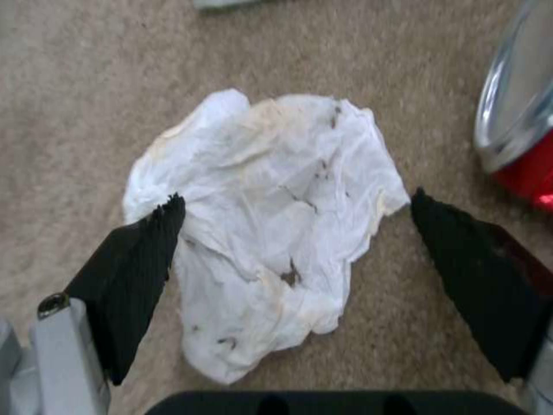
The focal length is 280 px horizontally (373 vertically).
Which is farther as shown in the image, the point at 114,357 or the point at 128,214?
the point at 128,214

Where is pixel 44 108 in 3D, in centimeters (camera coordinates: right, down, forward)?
(-13.6, -4.4, 16.2)

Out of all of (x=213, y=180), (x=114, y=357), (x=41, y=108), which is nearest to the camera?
(x=114, y=357)

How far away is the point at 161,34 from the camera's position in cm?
16.1

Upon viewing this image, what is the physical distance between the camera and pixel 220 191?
0.420 feet

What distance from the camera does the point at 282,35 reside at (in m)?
0.149

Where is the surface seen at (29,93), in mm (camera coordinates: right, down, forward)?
(-150, -52, 167)

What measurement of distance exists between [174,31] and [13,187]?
4.28 inches

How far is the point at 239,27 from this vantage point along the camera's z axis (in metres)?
0.153

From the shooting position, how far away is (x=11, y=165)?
0.155 meters

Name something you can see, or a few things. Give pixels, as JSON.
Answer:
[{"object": "tissue", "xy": [271, 230]}]

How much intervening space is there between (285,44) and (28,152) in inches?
5.90

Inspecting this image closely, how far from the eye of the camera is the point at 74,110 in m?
0.157

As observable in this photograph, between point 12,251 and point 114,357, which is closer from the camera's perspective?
point 114,357

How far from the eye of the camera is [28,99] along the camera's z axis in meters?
0.166

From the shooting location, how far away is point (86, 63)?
0.544ft

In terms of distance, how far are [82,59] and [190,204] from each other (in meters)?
0.109

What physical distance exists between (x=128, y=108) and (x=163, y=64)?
0.087 ft
